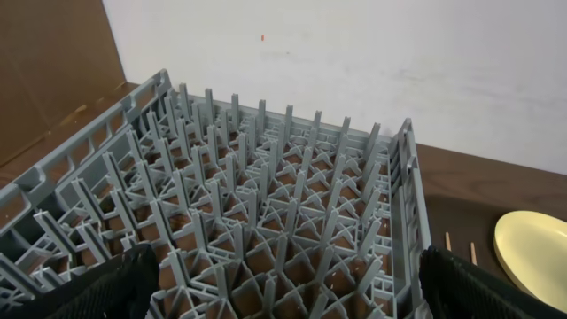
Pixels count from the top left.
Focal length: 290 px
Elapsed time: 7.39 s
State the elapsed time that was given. 7.39 s
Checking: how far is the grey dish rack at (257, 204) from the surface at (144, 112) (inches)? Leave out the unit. 11.4
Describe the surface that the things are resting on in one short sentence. They are resting on a dark brown surface in front of a white wall.
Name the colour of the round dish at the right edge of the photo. Pale yellow
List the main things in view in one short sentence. A grey dish rack, part of a pale yellow round dish, and dark gripper fingers at the bottom edge are in view.
